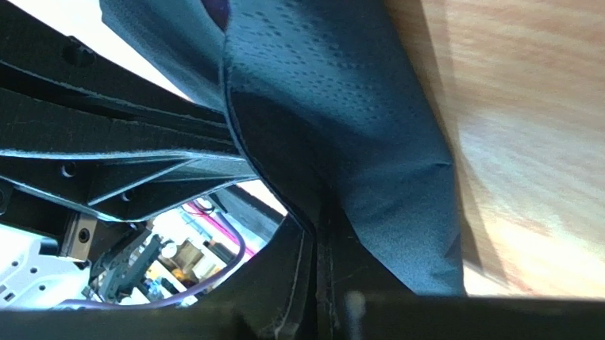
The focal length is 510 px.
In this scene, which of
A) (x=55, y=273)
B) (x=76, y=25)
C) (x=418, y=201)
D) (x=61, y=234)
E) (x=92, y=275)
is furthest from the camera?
(x=92, y=275)

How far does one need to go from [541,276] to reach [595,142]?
2.83 inches

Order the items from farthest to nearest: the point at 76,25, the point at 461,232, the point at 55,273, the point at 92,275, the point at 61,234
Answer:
the point at 92,275
the point at 55,273
the point at 76,25
the point at 61,234
the point at 461,232

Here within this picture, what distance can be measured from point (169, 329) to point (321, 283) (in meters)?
0.056

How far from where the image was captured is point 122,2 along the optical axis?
0.185 meters

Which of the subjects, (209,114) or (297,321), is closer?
(297,321)

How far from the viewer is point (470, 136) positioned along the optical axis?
10.6cm

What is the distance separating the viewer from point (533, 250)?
132 millimetres

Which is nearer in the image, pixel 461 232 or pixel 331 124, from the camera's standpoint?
pixel 331 124

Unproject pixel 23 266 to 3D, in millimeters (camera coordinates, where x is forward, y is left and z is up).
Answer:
(473, 253, -87)

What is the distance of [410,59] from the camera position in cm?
9.8

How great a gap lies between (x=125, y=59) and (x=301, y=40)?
0.219 m

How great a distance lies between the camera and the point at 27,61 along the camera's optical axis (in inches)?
6.13

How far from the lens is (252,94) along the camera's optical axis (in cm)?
11.6

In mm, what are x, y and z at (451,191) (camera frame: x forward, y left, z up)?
(129, -38, -5)

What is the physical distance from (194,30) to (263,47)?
6.9 cm

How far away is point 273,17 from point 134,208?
0.457ft

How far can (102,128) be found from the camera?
6.44 inches

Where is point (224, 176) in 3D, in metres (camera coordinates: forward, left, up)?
(0.197, 0.030, -0.002)

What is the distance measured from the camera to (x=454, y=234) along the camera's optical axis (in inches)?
5.72

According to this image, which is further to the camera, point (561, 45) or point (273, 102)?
point (273, 102)

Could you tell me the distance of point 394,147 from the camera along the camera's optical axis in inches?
4.69
